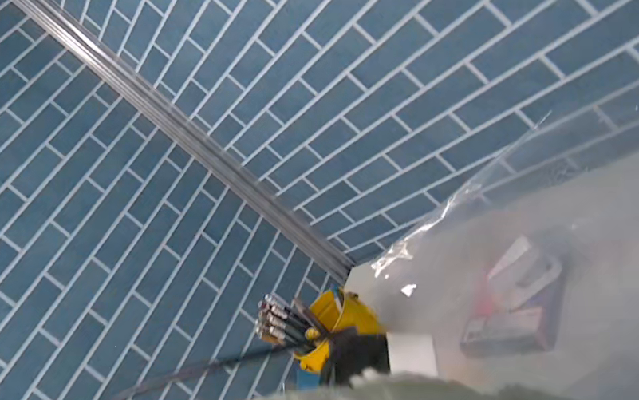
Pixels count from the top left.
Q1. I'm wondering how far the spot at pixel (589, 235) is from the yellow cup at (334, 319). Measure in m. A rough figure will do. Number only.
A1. 0.27

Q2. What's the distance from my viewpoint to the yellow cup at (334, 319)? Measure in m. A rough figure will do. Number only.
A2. 0.65

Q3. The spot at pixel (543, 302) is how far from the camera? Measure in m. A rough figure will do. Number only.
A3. 0.60

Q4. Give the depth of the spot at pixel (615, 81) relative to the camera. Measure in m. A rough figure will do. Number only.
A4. 0.64

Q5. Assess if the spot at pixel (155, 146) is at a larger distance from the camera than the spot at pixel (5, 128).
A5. yes

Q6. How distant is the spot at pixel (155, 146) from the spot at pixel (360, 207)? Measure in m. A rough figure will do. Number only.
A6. 0.35

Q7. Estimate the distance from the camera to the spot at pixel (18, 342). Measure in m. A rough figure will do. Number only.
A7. 0.66

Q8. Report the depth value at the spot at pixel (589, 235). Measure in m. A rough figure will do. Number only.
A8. 0.61

